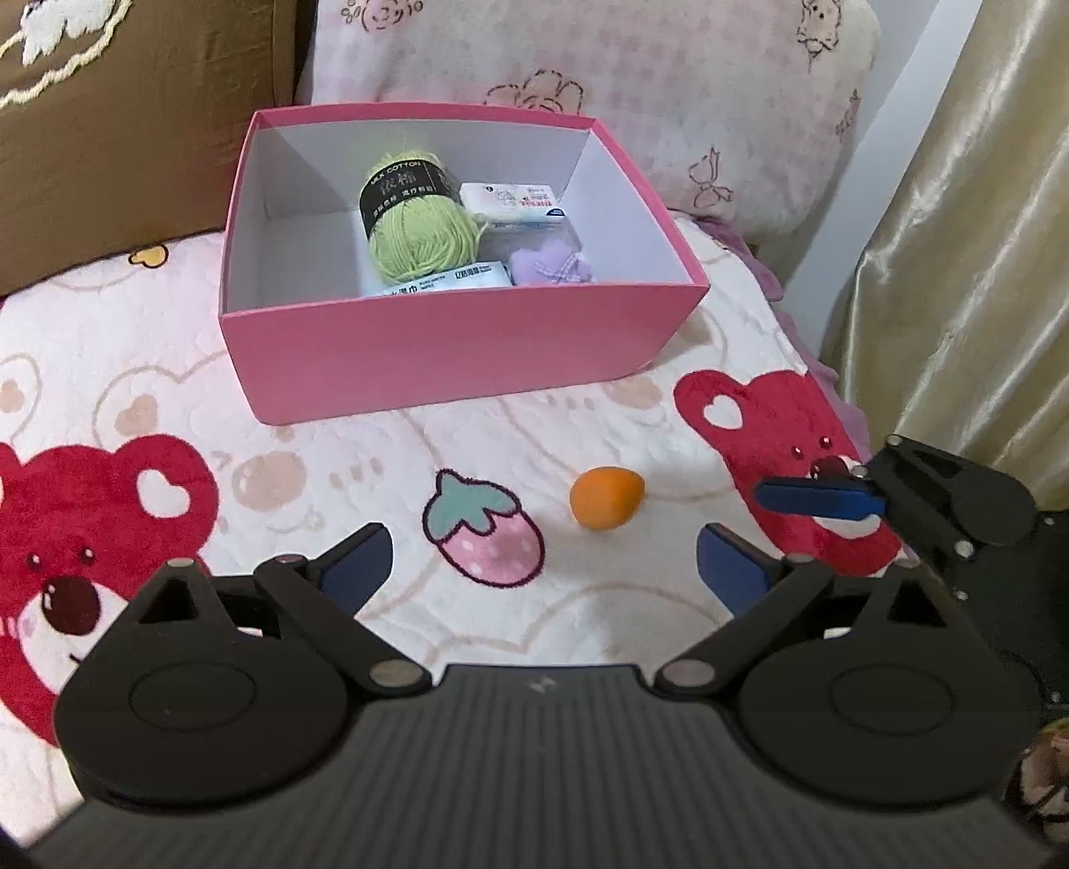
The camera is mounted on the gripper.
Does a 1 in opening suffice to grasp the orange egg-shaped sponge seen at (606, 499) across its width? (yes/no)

no

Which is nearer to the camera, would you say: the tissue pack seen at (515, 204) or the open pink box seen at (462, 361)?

open pink box

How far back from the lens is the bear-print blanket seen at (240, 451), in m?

0.27

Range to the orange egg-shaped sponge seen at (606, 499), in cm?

30

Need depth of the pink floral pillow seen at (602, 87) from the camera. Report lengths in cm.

39

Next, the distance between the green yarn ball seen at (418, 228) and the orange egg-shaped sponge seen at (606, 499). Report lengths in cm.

22

